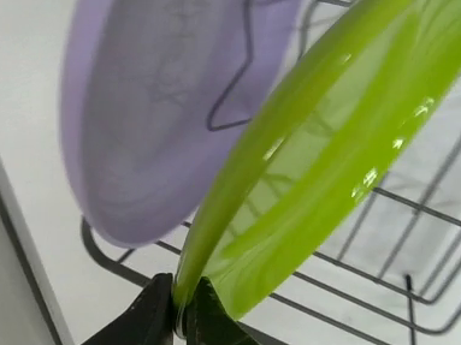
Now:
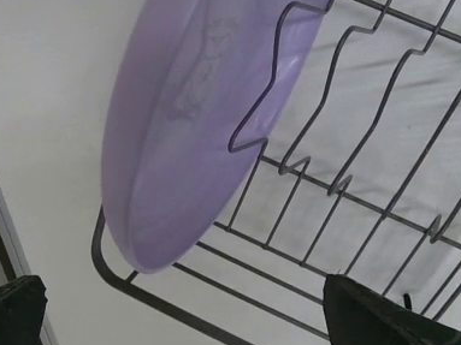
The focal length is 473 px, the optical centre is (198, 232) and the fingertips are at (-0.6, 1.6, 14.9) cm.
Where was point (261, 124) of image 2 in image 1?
[246, 103]
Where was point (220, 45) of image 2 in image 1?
[190, 22]
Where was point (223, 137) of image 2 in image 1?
[202, 116]
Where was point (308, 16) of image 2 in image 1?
out of view
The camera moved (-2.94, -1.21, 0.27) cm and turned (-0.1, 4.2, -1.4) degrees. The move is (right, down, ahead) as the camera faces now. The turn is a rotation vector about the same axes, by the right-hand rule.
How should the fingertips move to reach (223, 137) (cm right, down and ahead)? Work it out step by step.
Match in image 1: (202, 116)
Lens distortion: small
Without the rotation = (202, 116) rotated by (0.1, -4.2, 1.4) degrees = (170, 115)
Parallax in x = 170 − 223 = -53 px
Pixels from centre = 170 − 198 = -28 px
Depth = (focal length × move right − pixels from centre × move ahead) / parallax = (473 × (-2.94) − (-28) × 0.27) / (-53) = (-1390.62 − (-7.56)) / (-53) = -1383.06 / (-53) = 26.1 cm
Right of the camera = (x − centre x) × depth / focal length = (223 − 198) × 26.1 / 473 = 1.4 cm
Down from the camera = (y − centre y) × depth / focal length = (137 − 232) × 26.1 / 473 = -5.2 cm
From the fingertips = (right, down, depth) − fingertips = (1.4, -5.2, 26.1) − (-0.6, 1.6, 14.9) = (2.0, -6.8, 11.2) cm
If I closed now, would that point be between the fingertips? no
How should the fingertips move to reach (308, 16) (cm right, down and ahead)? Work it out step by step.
Match in image 1: out of view, so can't triangulate
Depth by eye ≈ 28.2 cm
Right of the camera ≈ 6.6 cm
Down from the camera ≈ -13.1 cm
From the fingertips = (right, down, depth) − fingertips = (6.6, -13.1, 28.2) − (-0.6, 1.6, 14.9) = (7.2, -14.7, 13.3) cm
If I closed now, would that point be between the fingertips? no
